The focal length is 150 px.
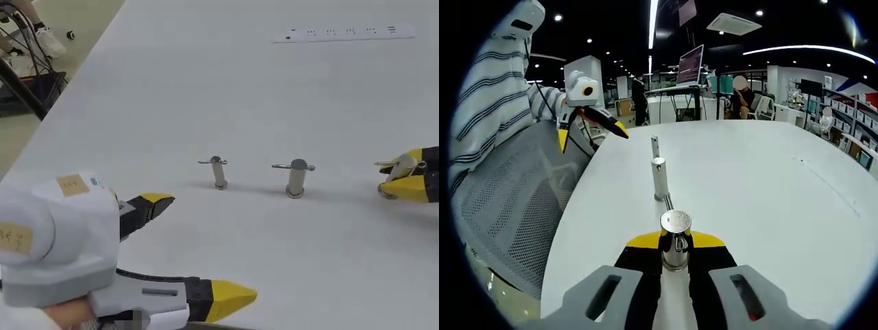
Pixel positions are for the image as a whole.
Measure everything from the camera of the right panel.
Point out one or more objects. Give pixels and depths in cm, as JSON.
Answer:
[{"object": "end pin", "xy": [676, 237], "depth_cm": 9.7}]

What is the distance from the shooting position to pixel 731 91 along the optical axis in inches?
59.62

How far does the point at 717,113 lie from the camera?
175.6cm

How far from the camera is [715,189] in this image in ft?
0.754

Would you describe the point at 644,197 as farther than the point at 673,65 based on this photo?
No

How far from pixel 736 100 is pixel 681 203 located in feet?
7.310

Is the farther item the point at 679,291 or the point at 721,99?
the point at 721,99

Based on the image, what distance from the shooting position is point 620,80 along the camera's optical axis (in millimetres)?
4576

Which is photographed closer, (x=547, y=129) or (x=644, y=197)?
(x=644, y=197)

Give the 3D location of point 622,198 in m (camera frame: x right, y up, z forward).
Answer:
(-0.074, -0.049, 0.227)

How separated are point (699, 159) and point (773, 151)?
0.241m

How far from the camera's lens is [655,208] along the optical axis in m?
0.204

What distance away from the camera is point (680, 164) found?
31.4 cm

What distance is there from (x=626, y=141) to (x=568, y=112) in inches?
9.66

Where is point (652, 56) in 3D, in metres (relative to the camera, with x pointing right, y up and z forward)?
(-0.556, 3.923, 3.948)

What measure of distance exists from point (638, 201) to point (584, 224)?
93mm

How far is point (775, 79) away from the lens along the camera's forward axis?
3522 millimetres

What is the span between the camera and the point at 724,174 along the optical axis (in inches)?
10.56
